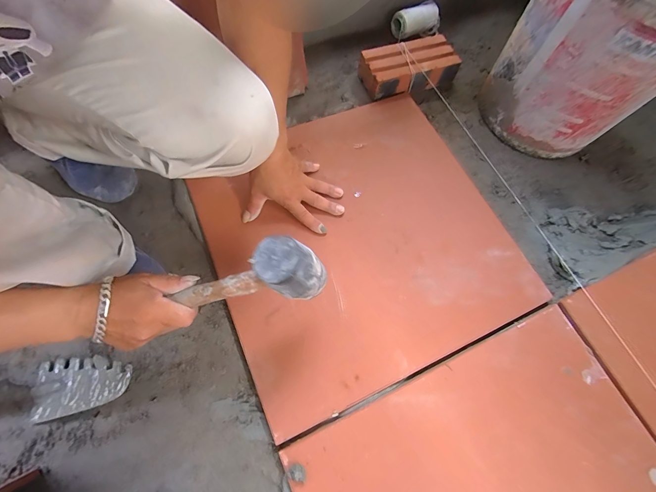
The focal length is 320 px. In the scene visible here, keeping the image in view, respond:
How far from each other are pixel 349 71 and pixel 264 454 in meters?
0.76

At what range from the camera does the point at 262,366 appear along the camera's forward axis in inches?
18.28

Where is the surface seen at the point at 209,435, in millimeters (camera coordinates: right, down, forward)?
(-165, 266, 444)

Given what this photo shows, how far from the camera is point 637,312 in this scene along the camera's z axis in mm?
510

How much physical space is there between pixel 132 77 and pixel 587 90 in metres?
0.64

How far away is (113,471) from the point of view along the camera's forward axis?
422 millimetres

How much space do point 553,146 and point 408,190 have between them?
11.75 inches

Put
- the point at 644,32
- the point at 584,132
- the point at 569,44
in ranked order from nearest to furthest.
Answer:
the point at 644,32, the point at 569,44, the point at 584,132

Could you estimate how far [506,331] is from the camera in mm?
499

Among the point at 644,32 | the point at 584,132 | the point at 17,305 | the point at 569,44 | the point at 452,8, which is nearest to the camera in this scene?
the point at 17,305

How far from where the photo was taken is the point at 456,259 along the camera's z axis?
21.39 inches

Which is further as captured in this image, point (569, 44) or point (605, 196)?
point (605, 196)

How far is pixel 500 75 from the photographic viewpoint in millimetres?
630

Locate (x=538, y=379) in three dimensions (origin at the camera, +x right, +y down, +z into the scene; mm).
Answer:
(314, 198, 473)

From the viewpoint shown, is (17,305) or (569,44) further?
(569,44)

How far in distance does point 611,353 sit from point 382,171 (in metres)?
0.47

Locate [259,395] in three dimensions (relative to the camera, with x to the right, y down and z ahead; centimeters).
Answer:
(-9.7, 21.1, 44.9)

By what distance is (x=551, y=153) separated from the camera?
635 mm

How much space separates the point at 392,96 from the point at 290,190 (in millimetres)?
346

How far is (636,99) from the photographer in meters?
0.50

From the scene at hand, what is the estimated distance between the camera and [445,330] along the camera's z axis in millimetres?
497

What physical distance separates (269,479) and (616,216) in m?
0.74

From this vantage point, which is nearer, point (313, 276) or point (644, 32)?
point (313, 276)
